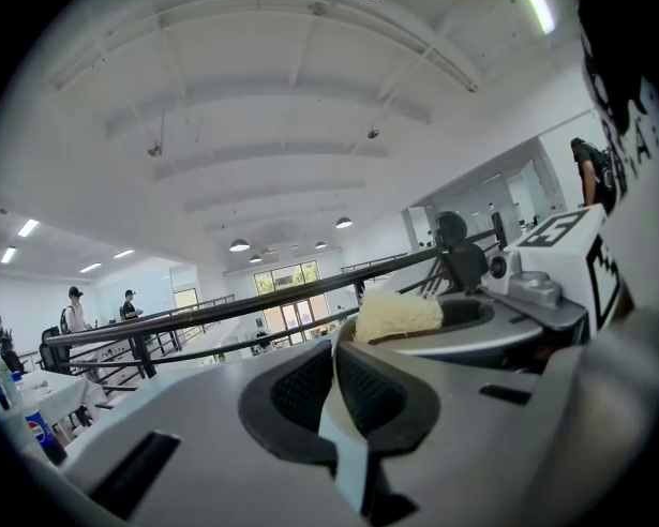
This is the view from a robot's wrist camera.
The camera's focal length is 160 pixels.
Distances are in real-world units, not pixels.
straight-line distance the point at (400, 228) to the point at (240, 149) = 15 ft
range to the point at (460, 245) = 2 ft
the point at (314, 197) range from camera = 16 ft
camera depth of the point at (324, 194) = 16 ft
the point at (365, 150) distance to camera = 12 ft
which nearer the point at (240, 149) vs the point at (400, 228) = The point at (240, 149)
